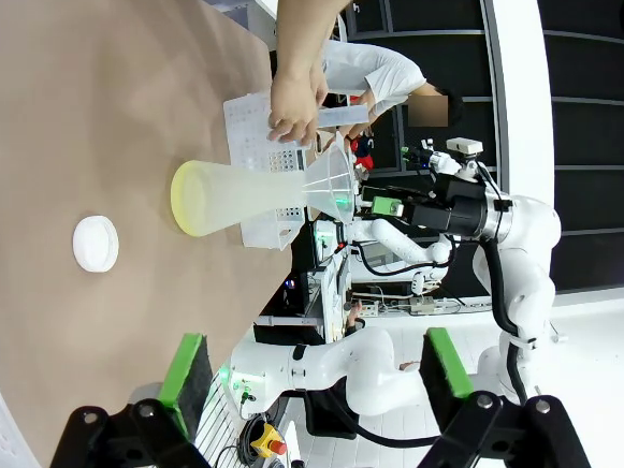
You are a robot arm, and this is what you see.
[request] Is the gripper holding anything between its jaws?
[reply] No, the gripper's jaws are open and empty.
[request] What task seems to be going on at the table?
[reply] Someone seems to be handling labware around a flask with a funnel in its top, near a robot gripper.
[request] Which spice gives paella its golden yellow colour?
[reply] Saffron
[request] Which of these is closer to the viewer: the flask at x=245, y=195 or the spot at pixel x=403, y=354?
[reply] The closer one is the flask at x=245, y=195.
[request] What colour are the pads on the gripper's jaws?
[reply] The pads on the gripper's jaws are bright green.
